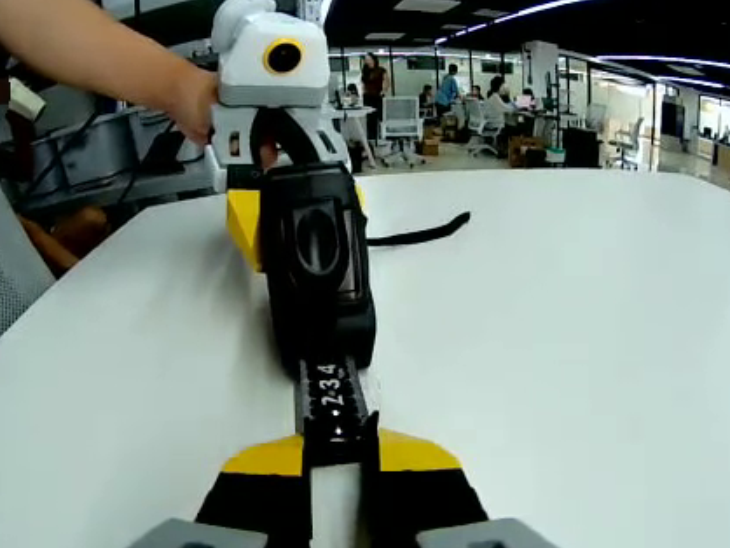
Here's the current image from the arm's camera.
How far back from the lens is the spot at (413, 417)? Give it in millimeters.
136 millimeters.

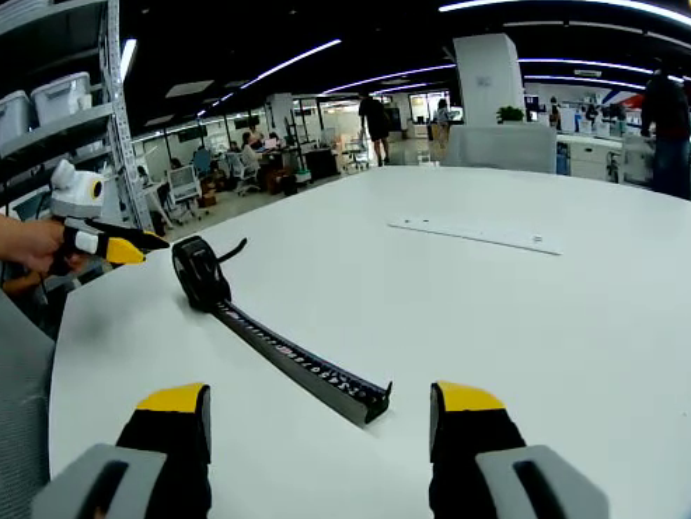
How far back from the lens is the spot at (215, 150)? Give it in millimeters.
5035 millimeters.

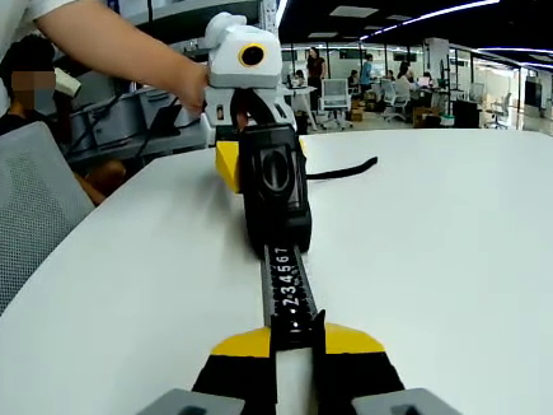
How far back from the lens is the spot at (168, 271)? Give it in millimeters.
183 millimeters.

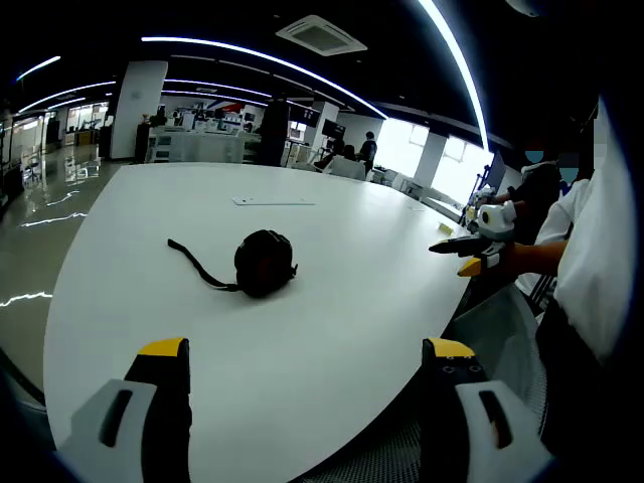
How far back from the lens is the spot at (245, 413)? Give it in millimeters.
152 millimeters.

